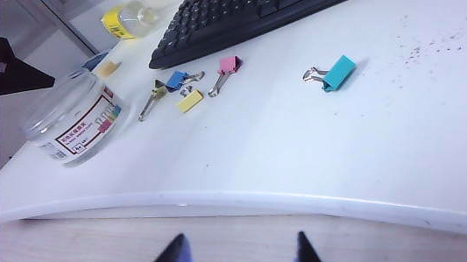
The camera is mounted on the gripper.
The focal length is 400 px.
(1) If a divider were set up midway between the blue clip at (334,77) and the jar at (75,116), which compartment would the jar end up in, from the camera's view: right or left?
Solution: left
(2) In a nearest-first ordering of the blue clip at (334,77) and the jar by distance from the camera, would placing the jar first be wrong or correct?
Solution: wrong
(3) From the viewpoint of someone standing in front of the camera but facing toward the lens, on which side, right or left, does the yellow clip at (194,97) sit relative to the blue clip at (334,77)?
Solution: right
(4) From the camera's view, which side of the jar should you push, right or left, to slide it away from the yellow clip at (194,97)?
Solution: right
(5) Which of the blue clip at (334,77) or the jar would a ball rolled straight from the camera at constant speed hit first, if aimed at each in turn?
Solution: the blue clip
